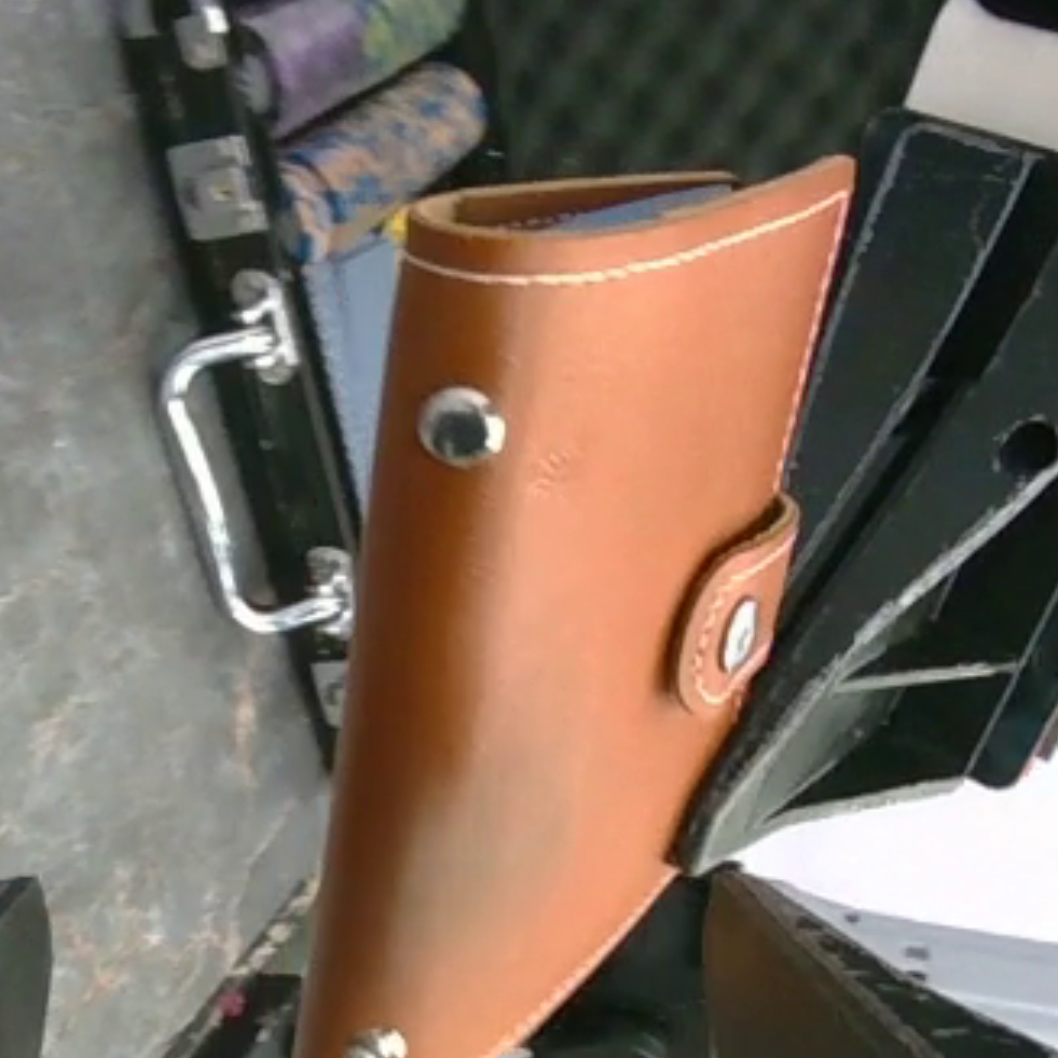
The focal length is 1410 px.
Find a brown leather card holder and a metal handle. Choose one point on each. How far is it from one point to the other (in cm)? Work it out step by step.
Brown leather card holder: at (584, 522), depth ≈ 14.2 cm
Metal handle: at (260, 344), depth ≈ 43.6 cm
Gap across the image ≈ 11.5 cm
Depth gap = 43.6 − 14.2 = 29.4 cm
Distance = √(gap across the image² + depth gap²) = √(11.5² + 29.4²) = 31.6 cm
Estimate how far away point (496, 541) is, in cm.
13.4
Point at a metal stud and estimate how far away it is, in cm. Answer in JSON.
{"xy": [457, 425], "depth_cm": 12.8}
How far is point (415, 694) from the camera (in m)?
0.141
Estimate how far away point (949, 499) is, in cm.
20.7
